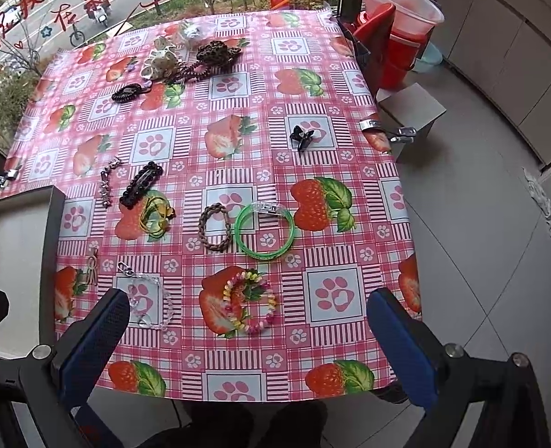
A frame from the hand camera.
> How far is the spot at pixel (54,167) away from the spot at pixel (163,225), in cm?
29.1 cm
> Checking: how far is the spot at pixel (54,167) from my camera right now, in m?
0.408 m
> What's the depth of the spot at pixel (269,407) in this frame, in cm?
73.8 cm
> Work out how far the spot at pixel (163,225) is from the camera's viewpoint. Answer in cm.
36.4 cm
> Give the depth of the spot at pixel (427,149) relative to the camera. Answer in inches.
42.9 in
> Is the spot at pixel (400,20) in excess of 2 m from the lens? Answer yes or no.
no
